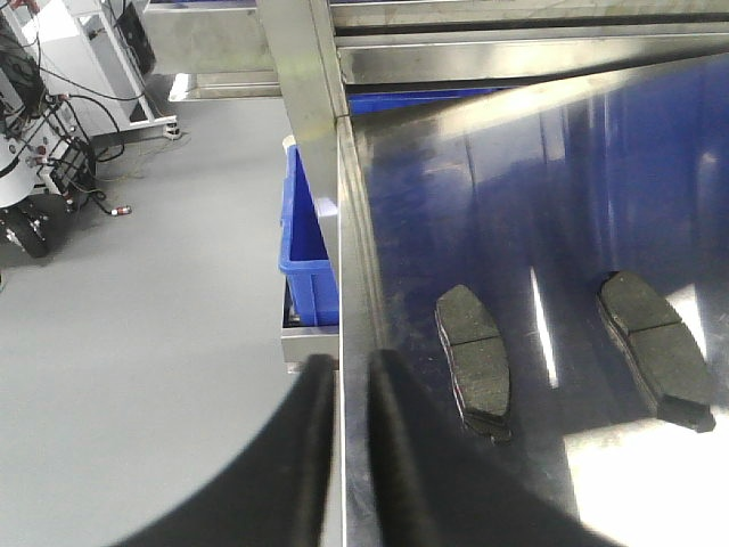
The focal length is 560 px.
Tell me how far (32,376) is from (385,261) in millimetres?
1437

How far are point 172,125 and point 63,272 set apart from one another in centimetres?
89.1

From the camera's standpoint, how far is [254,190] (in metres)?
2.06

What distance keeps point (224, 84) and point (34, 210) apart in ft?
5.19

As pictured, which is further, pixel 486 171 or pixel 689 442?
pixel 486 171

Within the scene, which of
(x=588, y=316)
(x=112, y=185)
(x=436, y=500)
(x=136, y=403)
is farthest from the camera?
(x=112, y=185)

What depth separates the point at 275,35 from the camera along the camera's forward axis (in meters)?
0.55

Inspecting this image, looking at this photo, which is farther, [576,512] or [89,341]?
[89,341]

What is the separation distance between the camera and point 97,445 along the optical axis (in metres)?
1.33

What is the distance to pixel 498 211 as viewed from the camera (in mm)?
457

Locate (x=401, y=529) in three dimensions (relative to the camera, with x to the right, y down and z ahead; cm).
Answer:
(0.6, 3.4, 7.0)

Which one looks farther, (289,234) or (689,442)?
(289,234)

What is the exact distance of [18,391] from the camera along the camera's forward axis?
1489 mm

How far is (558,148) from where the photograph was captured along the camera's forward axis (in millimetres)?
504

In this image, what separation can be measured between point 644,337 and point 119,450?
1266 mm

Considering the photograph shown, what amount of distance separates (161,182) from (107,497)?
4.215 feet

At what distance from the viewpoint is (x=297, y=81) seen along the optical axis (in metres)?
0.58

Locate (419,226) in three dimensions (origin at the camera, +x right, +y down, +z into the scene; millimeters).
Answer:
(54, -21, 461)

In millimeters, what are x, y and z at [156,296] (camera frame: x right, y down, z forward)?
(-591, 135, 1697)

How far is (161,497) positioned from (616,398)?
3.677ft

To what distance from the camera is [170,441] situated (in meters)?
1.30

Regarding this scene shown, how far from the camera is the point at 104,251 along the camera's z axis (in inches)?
75.43

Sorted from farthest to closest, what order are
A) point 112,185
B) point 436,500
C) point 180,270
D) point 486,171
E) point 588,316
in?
point 112,185, point 180,270, point 486,171, point 588,316, point 436,500
